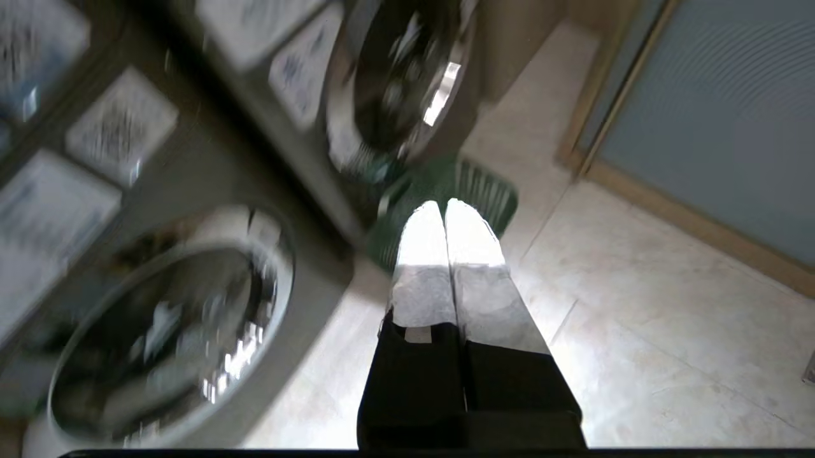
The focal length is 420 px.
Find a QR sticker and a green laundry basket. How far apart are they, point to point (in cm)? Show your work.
QR sticker: at (125, 126), depth: about 47.6 cm
Green laundry basket: at (451, 179), depth: about 123.2 cm
Difference across the image: about 45.4 cm
Depth difference = 123.2 - 47.6 = 75.6 cm
Straight-line distance = sqrt(difference across the image^2 + depth difference^2) = sqrt(45.4^2 + 75.6^2) = 88.2 cm
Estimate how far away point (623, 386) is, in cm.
120.5
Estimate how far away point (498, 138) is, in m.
1.589
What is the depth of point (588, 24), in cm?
171.4
